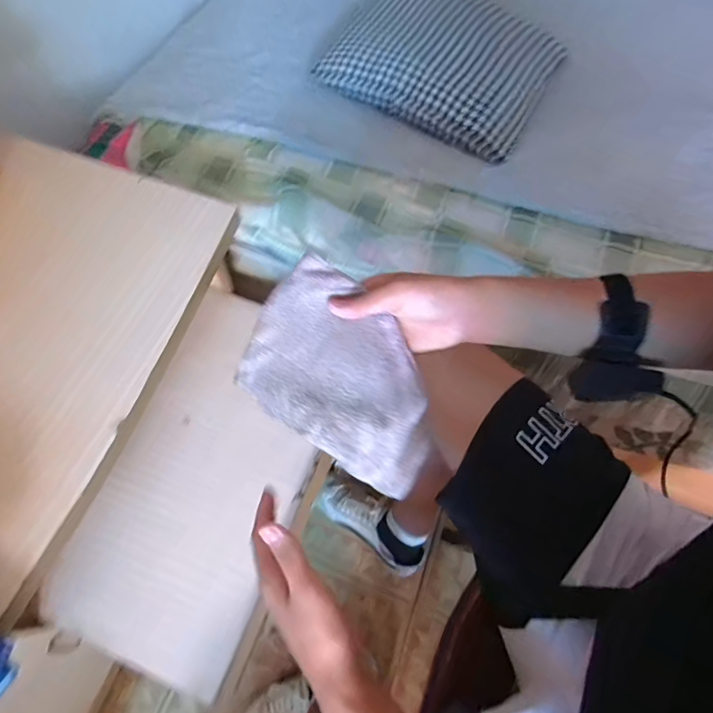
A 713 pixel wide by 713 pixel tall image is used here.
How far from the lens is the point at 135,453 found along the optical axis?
0.60 metres

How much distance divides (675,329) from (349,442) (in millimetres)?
298

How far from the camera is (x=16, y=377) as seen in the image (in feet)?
1.59

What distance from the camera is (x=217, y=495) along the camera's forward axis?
62.1cm

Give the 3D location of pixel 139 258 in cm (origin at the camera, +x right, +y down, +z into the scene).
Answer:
(-27.7, -12.5, 55.0)

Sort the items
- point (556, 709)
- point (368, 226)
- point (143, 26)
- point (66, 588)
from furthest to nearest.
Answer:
point (143, 26)
point (368, 226)
point (66, 588)
point (556, 709)

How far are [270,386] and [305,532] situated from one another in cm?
74.4

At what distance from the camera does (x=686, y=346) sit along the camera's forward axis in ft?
1.28

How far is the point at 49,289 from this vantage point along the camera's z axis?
0.52 m

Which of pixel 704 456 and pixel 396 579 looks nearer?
pixel 704 456

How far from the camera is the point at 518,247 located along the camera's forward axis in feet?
2.39

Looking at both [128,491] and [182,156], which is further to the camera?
[182,156]

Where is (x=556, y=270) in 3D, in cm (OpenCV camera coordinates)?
(32.1, -13.9, 72.0)

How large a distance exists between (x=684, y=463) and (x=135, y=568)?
36.61 inches

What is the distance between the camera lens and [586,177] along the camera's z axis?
0.79 meters

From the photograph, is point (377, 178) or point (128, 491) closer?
point (128, 491)

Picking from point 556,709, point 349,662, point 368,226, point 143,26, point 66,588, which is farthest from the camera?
point 143,26

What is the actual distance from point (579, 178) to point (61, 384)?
0.86 metres

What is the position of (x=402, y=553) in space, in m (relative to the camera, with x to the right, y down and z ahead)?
(0.092, 0.403, 0.883)

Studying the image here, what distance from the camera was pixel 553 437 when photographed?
0.52 metres

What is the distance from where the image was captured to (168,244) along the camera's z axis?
1.834 ft

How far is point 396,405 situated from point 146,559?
42.7cm

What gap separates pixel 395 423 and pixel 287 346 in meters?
0.12
